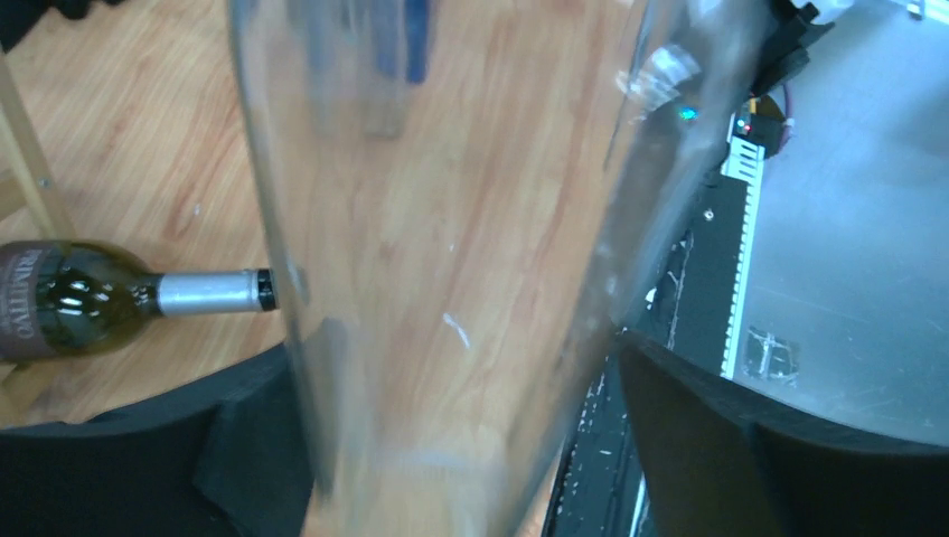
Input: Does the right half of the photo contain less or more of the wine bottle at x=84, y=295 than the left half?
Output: Less
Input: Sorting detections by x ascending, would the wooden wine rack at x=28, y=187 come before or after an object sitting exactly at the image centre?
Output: Before
